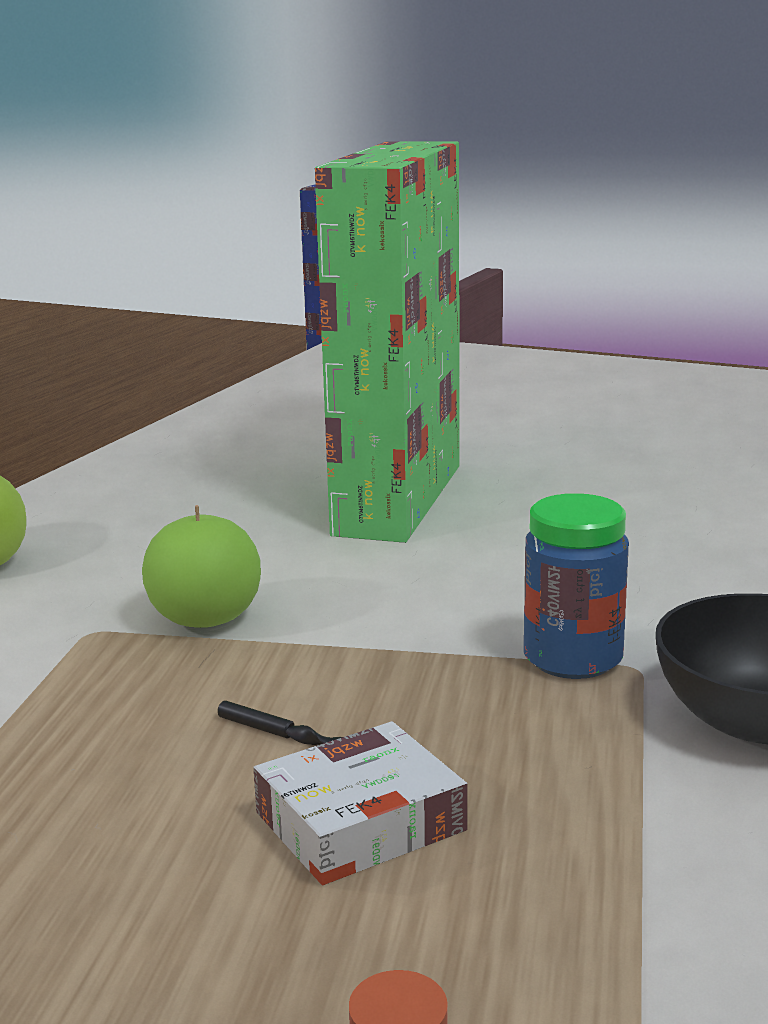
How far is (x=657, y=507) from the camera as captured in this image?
1048 mm

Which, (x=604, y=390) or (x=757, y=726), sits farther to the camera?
(x=604, y=390)

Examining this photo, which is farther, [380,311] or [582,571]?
[380,311]

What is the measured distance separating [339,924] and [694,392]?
901 mm

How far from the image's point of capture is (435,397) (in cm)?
104.4

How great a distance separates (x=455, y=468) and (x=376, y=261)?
0.266 m

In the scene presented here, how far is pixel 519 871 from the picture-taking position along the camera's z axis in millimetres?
610

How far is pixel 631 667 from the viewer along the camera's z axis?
0.795 m

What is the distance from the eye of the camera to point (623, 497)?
1.071 meters

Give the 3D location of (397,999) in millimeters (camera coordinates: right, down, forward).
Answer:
(4, 148, 398)

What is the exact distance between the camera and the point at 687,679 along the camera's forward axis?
69.1 cm

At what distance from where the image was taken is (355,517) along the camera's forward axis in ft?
3.263

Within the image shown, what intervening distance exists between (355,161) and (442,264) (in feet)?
0.431

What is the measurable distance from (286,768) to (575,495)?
0.846 ft

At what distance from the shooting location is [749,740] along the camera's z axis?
0.701 m

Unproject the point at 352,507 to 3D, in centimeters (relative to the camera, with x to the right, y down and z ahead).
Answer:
(-2.4, -0.3, 99.2)

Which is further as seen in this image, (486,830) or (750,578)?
(750,578)
